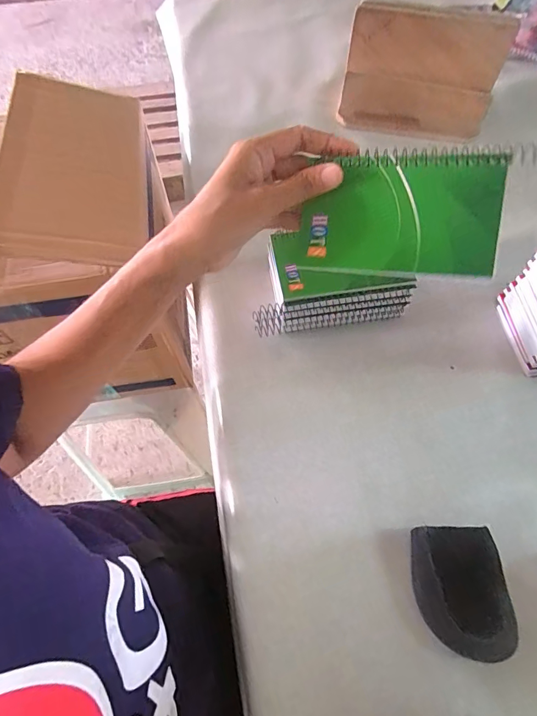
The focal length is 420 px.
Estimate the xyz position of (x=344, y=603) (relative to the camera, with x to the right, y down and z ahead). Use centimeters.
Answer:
(5.9, 18.9, 32.2)

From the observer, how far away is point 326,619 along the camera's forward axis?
0.320 m

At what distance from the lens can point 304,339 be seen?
425mm

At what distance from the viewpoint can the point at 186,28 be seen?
2.247 ft

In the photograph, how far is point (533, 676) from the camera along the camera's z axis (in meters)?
0.298

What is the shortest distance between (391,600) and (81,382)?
0.961 feet

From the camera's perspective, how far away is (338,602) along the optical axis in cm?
32.3

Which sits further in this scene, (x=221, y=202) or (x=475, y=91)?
(x=475, y=91)

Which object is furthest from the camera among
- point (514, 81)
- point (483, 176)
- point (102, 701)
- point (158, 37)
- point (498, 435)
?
point (158, 37)

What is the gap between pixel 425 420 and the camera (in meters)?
0.378

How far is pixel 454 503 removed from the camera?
1.136ft

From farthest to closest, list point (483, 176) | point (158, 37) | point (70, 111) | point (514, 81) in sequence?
1. point (158, 37)
2. point (514, 81)
3. point (70, 111)
4. point (483, 176)

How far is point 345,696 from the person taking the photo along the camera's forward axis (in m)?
0.296

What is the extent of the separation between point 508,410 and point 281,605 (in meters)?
0.261

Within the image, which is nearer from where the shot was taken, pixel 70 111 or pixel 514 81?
pixel 70 111

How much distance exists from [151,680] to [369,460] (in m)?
0.226

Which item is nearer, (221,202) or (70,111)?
(221,202)

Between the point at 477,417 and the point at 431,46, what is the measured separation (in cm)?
44.8

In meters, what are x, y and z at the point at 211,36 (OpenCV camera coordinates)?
(-0.092, -0.515, 0.660)

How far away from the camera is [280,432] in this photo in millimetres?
376

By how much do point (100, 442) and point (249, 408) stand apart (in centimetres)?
90.2

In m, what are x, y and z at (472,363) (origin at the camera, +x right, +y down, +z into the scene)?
(0.201, 0.005, 0.407)

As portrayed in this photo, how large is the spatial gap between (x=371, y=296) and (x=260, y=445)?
0.175 meters
